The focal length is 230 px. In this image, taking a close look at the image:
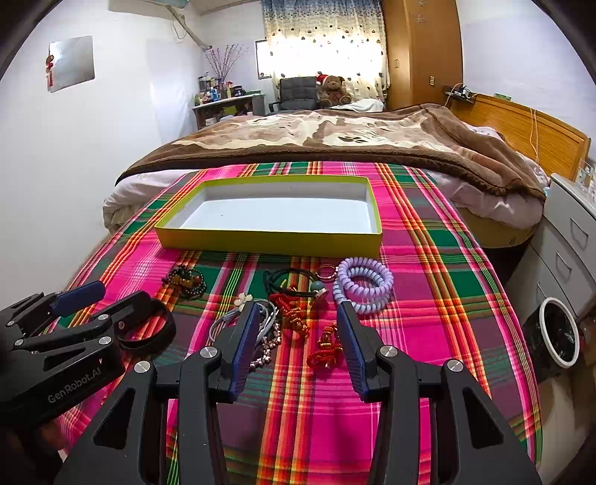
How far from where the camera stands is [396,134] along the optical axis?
3.397 feet

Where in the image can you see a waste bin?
(557, 332)

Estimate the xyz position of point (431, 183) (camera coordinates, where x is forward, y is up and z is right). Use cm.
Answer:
(36.8, 12.6, 25.5)

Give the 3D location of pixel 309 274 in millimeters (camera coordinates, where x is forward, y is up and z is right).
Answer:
(223, -23, 13)

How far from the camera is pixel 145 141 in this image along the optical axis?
1451 mm

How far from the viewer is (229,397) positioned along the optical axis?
0.207ft

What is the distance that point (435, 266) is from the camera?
0.716 ft

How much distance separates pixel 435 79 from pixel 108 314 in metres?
2.341

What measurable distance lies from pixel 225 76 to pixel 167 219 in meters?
2.817

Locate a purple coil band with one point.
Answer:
(363, 285)

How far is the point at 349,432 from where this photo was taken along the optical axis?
0.364ft

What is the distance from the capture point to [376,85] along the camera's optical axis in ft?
6.502

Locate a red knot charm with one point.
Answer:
(326, 347)

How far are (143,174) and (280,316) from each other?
77.1cm

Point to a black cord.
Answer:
(294, 283)

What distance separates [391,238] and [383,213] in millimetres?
56

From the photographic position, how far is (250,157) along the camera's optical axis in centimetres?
61.9

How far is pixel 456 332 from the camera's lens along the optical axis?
0.510 feet

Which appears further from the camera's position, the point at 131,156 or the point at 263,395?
the point at 131,156

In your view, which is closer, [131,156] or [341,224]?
[341,224]

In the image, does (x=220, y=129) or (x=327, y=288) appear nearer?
(x=327, y=288)
